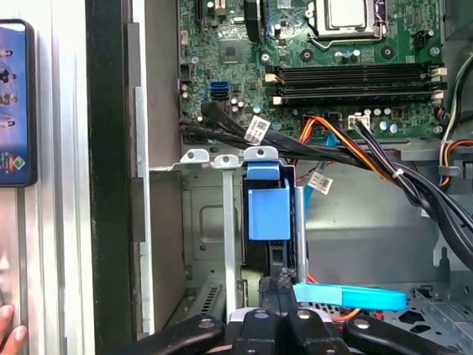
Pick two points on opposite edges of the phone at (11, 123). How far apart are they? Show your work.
Physical size ≈ 16.5 cm
Edge pixels: (11, 19), (11, 186)
Size in pixels = 186 - 19 = 167 px
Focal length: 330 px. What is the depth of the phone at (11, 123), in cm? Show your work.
Depth = focal length · physical size / size in pixels = 330 · 16.5 / 167 = 32.6 cm
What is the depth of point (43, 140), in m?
0.337
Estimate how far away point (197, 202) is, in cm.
32.6
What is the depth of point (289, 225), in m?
0.171
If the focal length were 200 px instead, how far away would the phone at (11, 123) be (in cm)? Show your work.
Depth = focal length · physical size / size in pixels = 200 · 16.5 / 167 = 19.8 cm
